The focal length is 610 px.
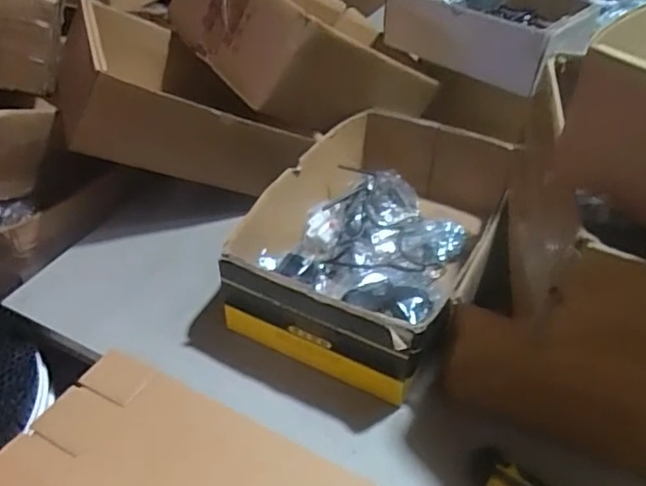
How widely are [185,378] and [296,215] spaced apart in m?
0.239

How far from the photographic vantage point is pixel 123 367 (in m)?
0.623

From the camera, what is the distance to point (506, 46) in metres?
0.836

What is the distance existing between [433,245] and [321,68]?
0.255 metres

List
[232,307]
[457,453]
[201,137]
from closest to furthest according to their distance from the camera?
[457,453]
[232,307]
[201,137]

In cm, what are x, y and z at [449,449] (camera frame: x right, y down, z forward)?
(11.5, 18.8, 55.9)

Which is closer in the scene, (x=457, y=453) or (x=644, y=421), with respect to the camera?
(x=644, y=421)

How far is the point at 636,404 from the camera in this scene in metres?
0.486

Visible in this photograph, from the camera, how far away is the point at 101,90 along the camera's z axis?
64.2cm

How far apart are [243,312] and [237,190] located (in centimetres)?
19.9

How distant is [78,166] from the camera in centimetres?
79.8

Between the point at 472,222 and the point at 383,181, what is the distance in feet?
0.414

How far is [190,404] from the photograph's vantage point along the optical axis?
1.936ft

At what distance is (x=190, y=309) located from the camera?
676 millimetres

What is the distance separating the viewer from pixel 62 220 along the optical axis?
75.2cm

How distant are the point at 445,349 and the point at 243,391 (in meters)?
0.203

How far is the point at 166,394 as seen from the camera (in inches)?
23.52

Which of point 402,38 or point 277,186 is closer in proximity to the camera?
point 277,186

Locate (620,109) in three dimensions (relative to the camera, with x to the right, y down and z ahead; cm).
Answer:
(20.4, -9.1, 41.9)

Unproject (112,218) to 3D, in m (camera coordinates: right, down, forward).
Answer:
(-0.267, -0.031, 0.776)

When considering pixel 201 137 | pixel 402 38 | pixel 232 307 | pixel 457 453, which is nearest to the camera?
pixel 457 453

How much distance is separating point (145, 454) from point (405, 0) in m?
0.686
